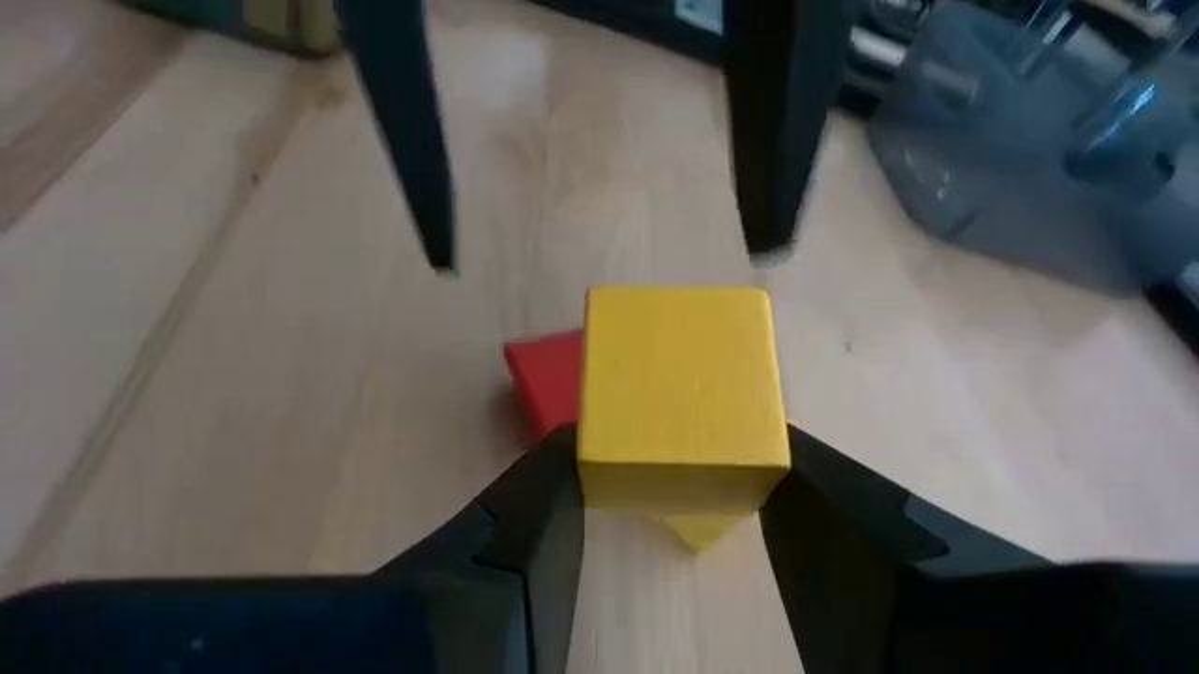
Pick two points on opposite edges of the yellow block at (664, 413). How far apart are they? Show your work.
Physical size ≈ 2.9 cm
Edges: (581, 413), (782, 413)
Apparent size = 782 - 581 = 201 px
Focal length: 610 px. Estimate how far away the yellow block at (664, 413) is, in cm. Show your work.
Distance = focal length · physical size / apparent size = 610 · 2.9 / 201 = 8.8 cm
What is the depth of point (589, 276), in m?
0.22
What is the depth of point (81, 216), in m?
0.17
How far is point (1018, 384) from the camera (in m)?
0.28
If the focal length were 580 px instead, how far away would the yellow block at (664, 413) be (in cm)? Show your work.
Distance = focal length · physical size / apparent size = 580 · 2.9 / 201 = 8.4 cm
